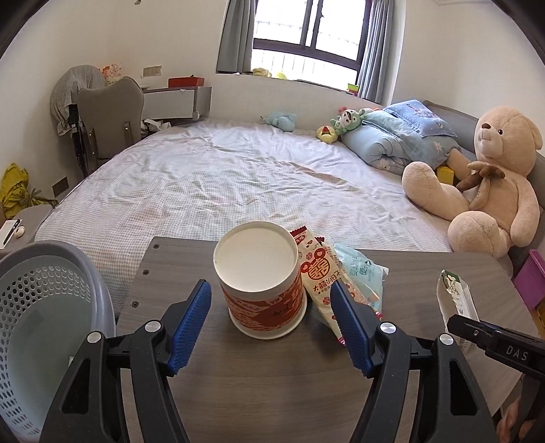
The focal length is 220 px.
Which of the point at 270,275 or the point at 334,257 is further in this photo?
the point at 334,257

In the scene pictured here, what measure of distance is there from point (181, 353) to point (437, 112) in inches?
87.97

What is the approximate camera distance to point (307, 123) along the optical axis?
161.2 centimetres

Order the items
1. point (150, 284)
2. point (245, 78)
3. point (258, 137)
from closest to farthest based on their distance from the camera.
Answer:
point (150, 284) < point (258, 137) < point (245, 78)

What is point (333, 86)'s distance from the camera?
1.99 m

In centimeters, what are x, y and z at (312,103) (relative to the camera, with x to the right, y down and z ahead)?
(31.9, -95.0, 153.4)

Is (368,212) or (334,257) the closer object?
(334,257)

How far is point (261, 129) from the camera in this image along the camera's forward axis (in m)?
1.33

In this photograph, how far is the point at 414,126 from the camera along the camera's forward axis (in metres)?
1.01

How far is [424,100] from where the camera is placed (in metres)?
1.42

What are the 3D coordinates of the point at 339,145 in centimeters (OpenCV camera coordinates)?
(45.9, -52.5, 137.9)

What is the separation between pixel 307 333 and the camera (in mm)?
178

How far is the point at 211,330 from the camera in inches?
6.53

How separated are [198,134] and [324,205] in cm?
84.9

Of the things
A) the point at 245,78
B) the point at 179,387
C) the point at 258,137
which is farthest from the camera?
the point at 245,78

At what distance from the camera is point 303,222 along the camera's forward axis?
500 millimetres

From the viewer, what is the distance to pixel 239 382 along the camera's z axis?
0.13 m

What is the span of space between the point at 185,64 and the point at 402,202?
1.73 meters

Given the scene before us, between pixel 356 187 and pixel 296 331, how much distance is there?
2.214 feet

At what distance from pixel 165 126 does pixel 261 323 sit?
1.37 metres

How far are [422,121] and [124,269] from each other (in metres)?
1.51

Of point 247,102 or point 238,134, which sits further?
point 247,102

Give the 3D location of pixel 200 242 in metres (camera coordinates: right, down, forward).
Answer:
(-0.090, 0.025, 0.258)
